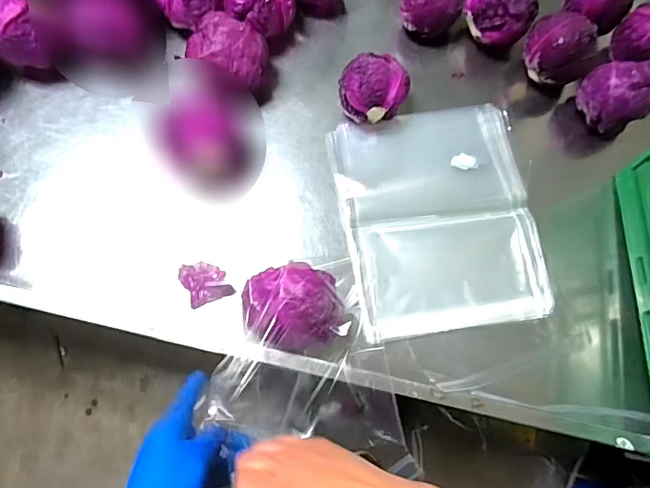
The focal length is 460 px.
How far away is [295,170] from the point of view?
708 millimetres

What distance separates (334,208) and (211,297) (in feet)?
0.72

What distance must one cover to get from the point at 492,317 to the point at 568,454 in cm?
95.2

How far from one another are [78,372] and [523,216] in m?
1.24

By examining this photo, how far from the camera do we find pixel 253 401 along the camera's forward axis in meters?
0.53

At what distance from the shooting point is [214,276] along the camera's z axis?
63.9 centimetres

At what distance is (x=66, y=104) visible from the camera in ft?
2.32

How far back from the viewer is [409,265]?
26.20 inches

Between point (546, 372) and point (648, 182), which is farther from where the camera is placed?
point (546, 372)

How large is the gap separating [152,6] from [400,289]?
569mm

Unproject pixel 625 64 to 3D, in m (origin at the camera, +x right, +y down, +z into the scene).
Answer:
(0.433, -0.259, 0.660)

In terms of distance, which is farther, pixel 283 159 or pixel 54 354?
pixel 54 354

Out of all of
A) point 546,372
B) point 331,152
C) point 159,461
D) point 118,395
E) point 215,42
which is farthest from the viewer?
point 118,395

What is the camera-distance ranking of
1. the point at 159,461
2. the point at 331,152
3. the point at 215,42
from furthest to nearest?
the point at 331,152 → the point at 215,42 → the point at 159,461

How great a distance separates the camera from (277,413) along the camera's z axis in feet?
1.74

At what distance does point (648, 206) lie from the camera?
2.073 feet

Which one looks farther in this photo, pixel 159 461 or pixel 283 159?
pixel 283 159

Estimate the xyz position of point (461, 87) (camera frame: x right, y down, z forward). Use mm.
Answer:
(227, -260, 760)

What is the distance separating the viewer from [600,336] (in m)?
0.70

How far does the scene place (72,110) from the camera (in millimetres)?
705

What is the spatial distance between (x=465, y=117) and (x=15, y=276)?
702mm

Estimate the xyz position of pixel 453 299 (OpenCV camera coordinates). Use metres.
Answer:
(0.182, 0.079, 0.650)

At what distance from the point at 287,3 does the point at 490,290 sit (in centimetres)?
52.1
